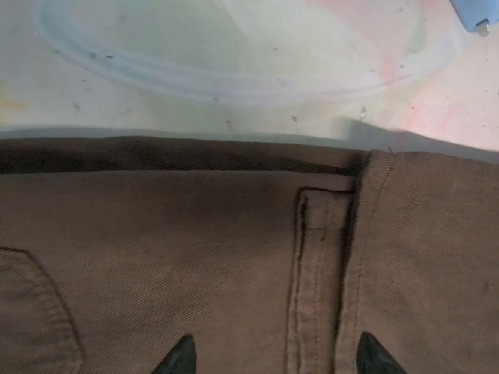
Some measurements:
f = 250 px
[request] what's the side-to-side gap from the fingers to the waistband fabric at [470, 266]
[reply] It comes to 13.0 centimeters to the right.
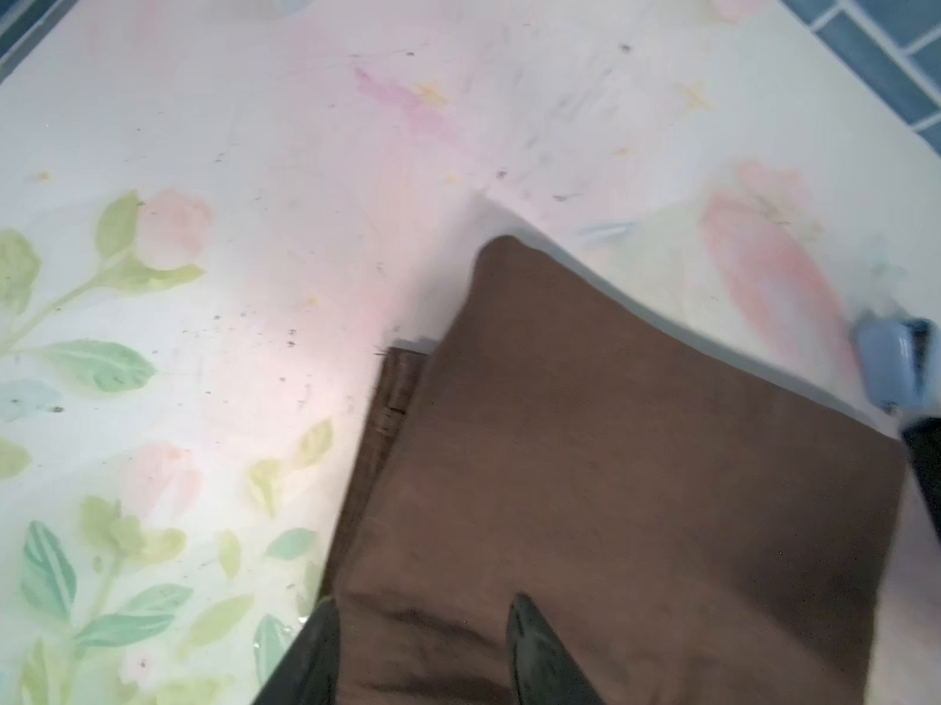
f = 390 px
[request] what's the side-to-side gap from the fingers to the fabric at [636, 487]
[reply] It comes to 12.8 centimeters to the right.
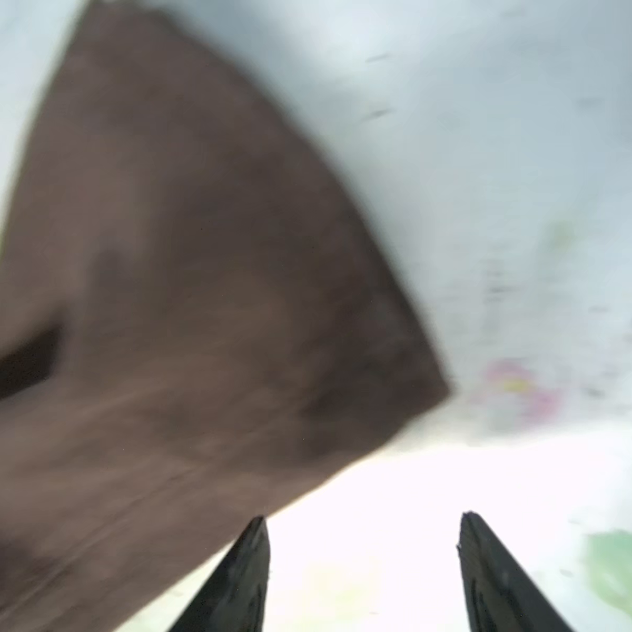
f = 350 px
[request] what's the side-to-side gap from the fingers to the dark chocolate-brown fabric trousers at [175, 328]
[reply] It comes to 5.4 centimeters to the left.
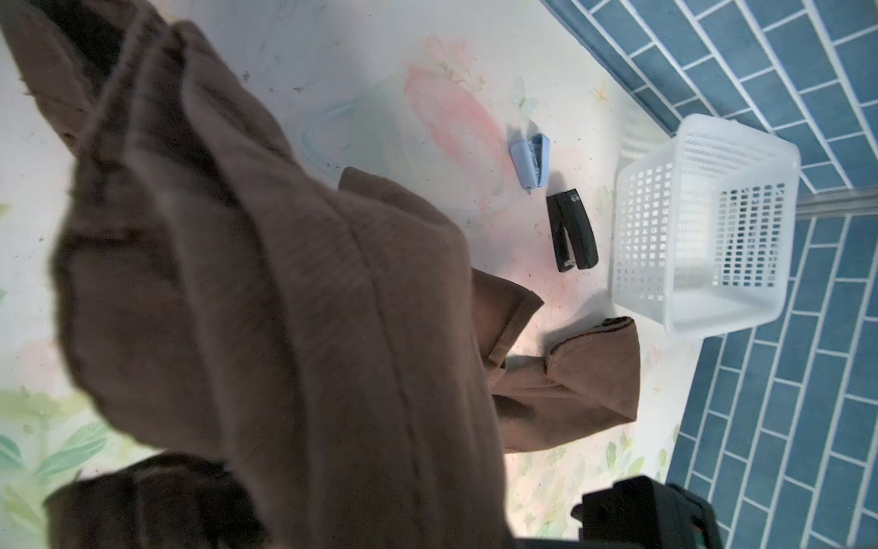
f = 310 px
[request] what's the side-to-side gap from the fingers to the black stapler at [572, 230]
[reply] It comes to 19.9 centimeters to the right.
